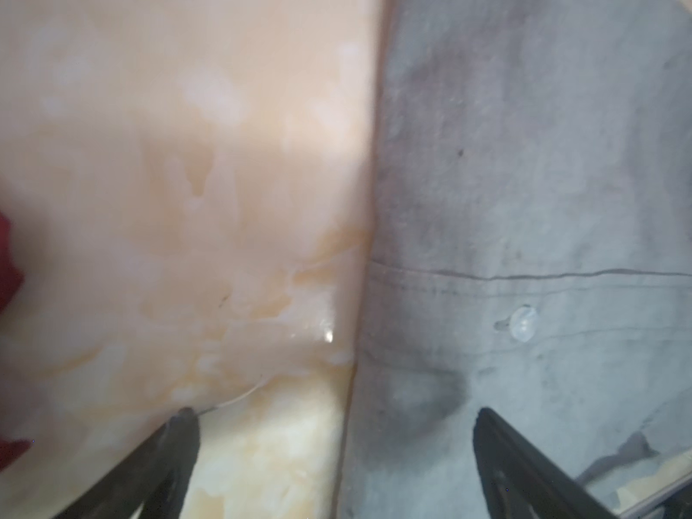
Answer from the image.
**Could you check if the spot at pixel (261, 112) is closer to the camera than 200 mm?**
yes

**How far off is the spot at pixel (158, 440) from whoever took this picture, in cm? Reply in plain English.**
In this image, the depth of the spot at pixel (158, 440) is roughly 7.6 cm.

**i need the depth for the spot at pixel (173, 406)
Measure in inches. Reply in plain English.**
Relative to the camera, the spot at pixel (173, 406) sits at a depth of 3.6 in.

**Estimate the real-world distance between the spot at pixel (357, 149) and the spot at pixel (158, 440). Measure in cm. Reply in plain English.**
The segment joining the spot at pixel (357, 149) and the spot at pixel (158, 440) has a length of 10.0 cm.

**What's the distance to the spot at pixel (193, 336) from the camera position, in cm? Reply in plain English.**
The spot at pixel (193, 336) has a depth from the camera of 9.0 cm.

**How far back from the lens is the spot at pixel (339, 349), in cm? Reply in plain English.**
In camera coordinates, the spot at pixel (339, 349) has a depth of 11.2 cm.

